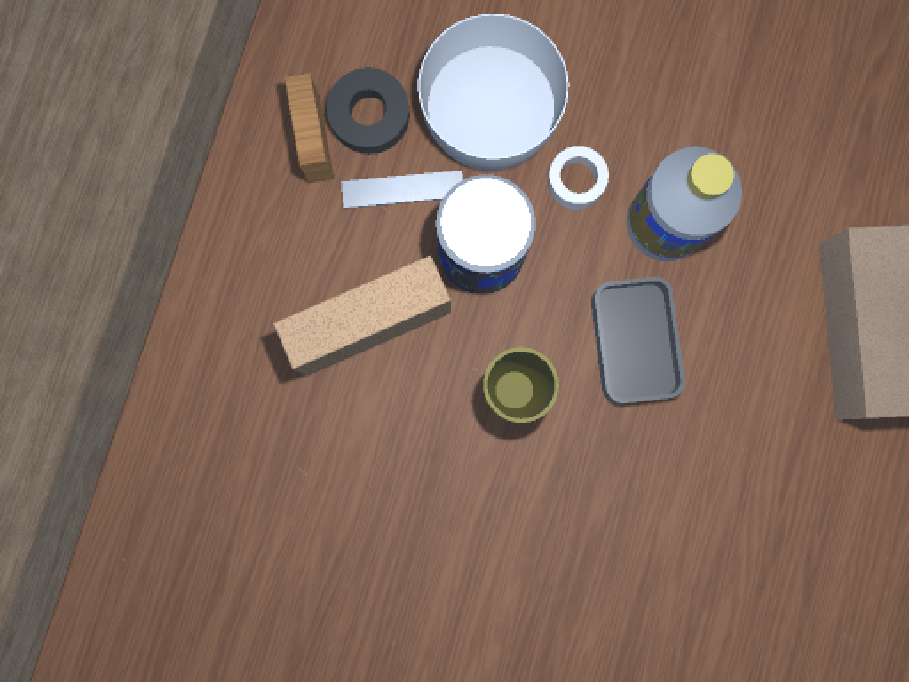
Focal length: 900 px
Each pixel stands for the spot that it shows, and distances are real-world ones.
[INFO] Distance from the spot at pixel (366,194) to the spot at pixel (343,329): 144 mm
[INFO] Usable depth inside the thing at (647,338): 18 mm
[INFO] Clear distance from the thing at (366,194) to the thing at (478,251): 13 mm
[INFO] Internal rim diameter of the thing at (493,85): 120 mm
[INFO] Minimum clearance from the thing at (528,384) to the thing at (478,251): 56 mm
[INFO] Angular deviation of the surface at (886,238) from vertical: 90 degrees
